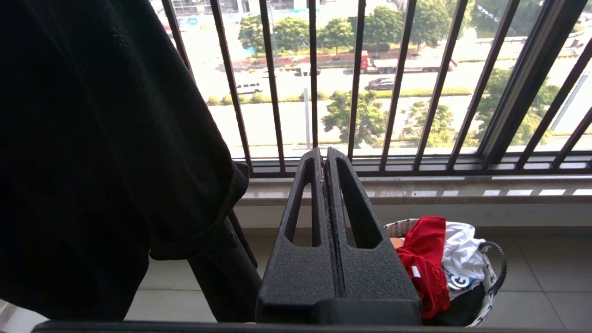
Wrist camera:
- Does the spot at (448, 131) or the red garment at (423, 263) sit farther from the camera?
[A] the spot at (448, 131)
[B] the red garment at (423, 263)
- [A] the spot at (448, 131)
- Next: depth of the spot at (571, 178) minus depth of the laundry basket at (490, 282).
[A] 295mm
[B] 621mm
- [A] 295mm
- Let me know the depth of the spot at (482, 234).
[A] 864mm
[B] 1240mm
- [B] 1240mm
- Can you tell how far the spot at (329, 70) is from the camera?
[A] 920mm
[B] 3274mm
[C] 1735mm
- [A] 920mm
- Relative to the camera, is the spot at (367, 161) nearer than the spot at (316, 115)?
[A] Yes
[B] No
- [B] No
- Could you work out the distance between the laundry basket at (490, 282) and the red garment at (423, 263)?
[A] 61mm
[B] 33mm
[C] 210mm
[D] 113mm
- [C] 210mm
